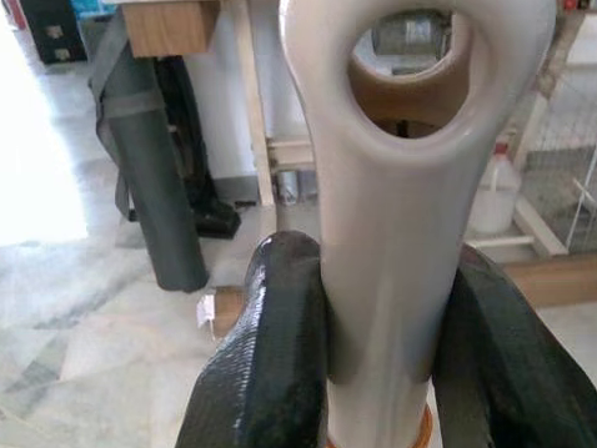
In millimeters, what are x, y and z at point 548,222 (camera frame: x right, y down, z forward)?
(651, -4, 1268)

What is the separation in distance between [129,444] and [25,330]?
422 millimetres

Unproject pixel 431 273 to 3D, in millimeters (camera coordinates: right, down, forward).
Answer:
(19, 7, 71)

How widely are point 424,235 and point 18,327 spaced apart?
129.7 cm

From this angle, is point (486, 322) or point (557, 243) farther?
point (557, 243)

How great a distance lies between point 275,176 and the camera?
4.628 ft

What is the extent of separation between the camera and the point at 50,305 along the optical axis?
1228mm

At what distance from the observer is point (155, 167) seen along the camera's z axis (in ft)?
3.436

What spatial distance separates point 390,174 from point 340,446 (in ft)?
0.219

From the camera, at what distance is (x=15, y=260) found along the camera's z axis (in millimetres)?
1383

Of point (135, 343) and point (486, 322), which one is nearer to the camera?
point (486, 322)

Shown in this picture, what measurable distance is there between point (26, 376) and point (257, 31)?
3.069 ft

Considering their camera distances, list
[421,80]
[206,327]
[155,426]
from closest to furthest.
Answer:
[421,80]
[155,426]
[206,327]

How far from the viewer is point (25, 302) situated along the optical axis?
1244mm

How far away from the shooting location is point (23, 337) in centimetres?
114.6

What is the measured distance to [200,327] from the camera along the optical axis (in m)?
1.130

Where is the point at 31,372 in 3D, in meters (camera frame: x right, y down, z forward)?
(-0.535, 0.300, 1.064)

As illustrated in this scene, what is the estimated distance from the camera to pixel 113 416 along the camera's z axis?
963mm

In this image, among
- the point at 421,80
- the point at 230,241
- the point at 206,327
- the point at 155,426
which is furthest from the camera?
the point at 230,241

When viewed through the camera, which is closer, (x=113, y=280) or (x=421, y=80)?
(x=421, y=80)

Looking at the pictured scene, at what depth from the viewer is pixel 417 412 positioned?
9.8 centimetres

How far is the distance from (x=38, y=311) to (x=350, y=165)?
1.318m
